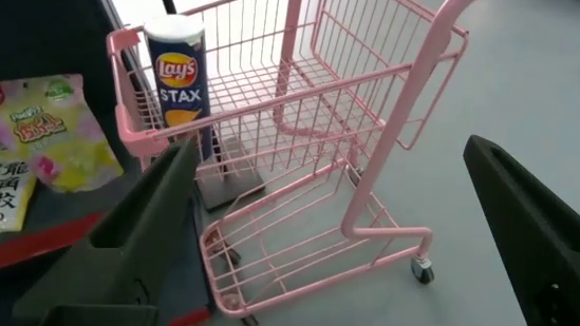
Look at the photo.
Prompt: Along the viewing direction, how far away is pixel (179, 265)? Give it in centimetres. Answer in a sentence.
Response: The picture puts pixel (179, 265) at a depth of 95.4 cm.

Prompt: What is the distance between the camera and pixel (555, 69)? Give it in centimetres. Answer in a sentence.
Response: Pixel (555, 69) lies at roughly 178.5 cm from the camera.

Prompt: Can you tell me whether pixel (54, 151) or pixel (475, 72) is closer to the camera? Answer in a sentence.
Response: Of pixel (54, 151) and pixel (475, 72), the camera is closer to pixel (54, 151).

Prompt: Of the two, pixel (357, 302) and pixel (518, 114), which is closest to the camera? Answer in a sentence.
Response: Measured from the camera, the closer of pixel (357, 302) and pixel (518, 114) is pixel (357, 302).

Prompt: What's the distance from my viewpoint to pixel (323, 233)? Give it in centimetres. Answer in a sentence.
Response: Relative to the camera, pixel (323, 233) sits at a depth of 111.6 cm.

